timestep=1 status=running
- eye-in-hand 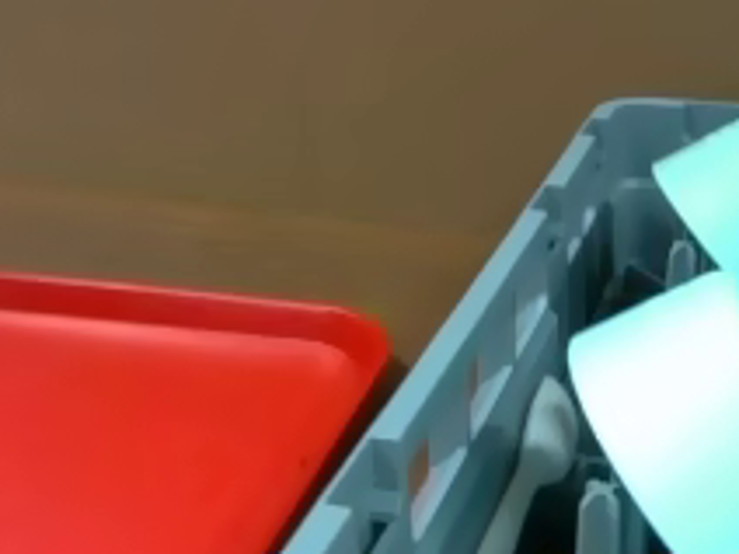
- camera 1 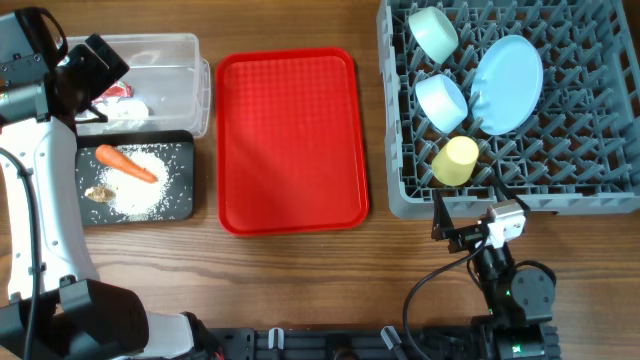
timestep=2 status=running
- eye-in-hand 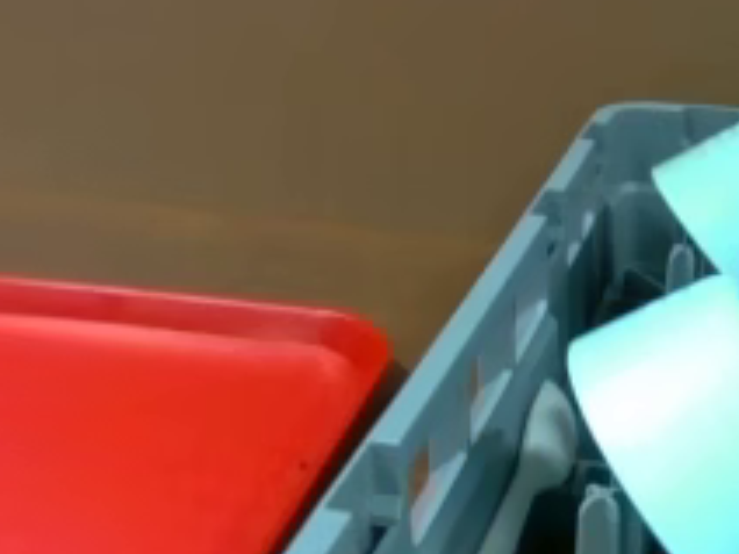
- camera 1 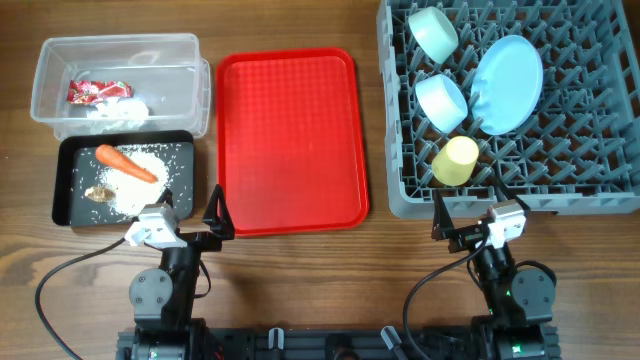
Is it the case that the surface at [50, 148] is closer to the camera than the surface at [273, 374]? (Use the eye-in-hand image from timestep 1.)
No.
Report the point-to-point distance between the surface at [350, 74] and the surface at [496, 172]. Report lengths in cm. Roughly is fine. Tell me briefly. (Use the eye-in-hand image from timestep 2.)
The distance is about 10 centimeters.
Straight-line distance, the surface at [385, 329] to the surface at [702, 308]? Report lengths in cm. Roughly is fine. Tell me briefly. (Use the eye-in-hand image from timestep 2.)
My estimate is 29 centimeters.
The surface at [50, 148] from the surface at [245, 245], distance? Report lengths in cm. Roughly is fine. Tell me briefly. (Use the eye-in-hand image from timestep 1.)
Around 17 centimeters, point to point.
